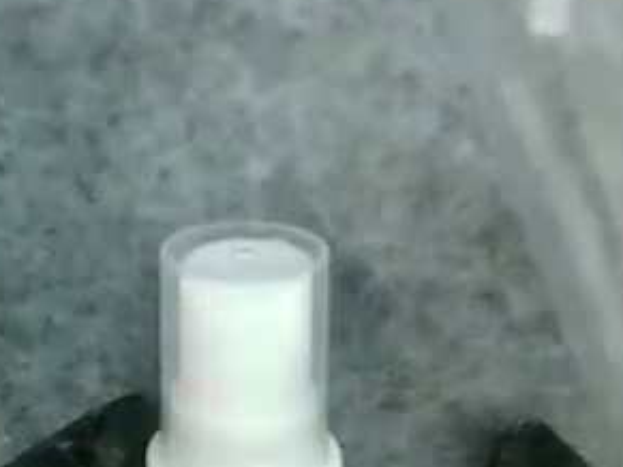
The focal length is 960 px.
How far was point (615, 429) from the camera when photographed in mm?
124

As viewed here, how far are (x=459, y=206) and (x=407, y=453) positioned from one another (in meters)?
0.03

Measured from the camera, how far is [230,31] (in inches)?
3.97

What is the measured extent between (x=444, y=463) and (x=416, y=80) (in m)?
0.05

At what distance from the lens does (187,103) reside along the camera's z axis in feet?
0.34

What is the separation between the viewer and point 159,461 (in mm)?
112

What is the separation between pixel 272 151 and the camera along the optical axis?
0.349 feet

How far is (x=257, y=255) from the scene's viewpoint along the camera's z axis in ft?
0.35

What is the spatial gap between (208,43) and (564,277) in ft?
0.16

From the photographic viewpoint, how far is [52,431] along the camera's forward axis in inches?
4.68

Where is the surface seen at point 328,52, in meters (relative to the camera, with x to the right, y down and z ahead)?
(0.002, -0.019, 0.103)

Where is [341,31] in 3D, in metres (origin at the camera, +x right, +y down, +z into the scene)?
(0.003, -0.021, 0.102)

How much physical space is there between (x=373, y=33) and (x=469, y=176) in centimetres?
2.0

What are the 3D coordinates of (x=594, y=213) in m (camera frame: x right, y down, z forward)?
(0.032, -0.002, 0.112)

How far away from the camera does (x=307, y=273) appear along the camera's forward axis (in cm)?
10.5

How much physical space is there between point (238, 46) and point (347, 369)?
0.04 m

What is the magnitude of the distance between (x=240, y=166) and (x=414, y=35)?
23 mm

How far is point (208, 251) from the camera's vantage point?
0.11m
